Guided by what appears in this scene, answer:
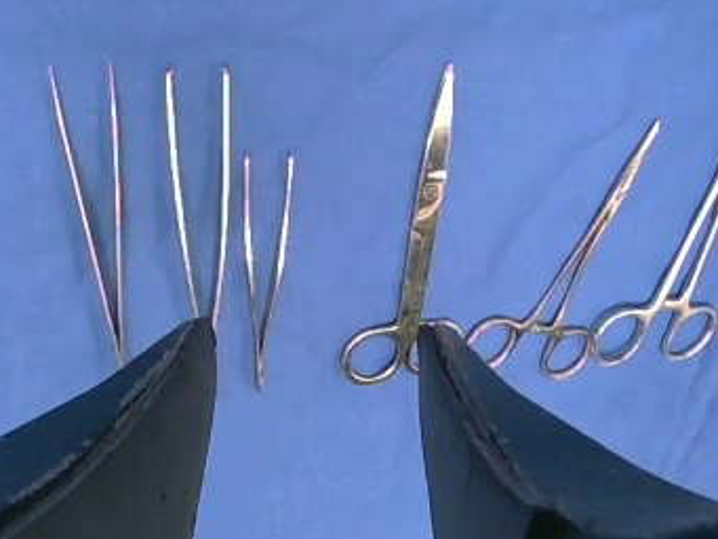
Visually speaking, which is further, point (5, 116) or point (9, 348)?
point (9, 348)

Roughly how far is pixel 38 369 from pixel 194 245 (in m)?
0.073

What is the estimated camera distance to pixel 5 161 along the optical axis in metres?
0.248

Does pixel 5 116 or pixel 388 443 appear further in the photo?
pixel 388 443

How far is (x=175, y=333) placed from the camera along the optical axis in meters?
0.134

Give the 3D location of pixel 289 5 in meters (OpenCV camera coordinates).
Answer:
(-0.021, -0.080, 0.247)

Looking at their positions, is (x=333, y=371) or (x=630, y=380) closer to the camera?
(x=333, y=371)

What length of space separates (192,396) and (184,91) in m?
0.149

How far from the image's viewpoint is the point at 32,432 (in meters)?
0.093

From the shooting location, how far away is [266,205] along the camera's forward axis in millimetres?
284

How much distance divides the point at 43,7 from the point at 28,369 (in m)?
0.130

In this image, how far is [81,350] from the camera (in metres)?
0.295

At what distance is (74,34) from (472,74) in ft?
0.421

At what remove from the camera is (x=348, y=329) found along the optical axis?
327mm

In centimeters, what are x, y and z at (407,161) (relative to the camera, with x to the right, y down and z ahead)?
(1.7, -3.8, 29.1)

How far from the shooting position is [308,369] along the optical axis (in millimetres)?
332

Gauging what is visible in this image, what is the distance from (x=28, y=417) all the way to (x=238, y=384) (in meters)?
0.079

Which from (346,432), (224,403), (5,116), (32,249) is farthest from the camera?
(346,432)

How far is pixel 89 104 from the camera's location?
24.6 cm

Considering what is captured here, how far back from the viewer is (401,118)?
0.921 feet

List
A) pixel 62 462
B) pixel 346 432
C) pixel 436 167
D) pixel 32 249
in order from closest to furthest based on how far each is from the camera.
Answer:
pixel 62 462, pixel 32 249, pixel 436 167, pixel 346 432

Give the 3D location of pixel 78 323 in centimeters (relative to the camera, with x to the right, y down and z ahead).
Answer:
(-9.8, 1.9, 28.8)

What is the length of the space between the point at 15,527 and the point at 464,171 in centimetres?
25.3
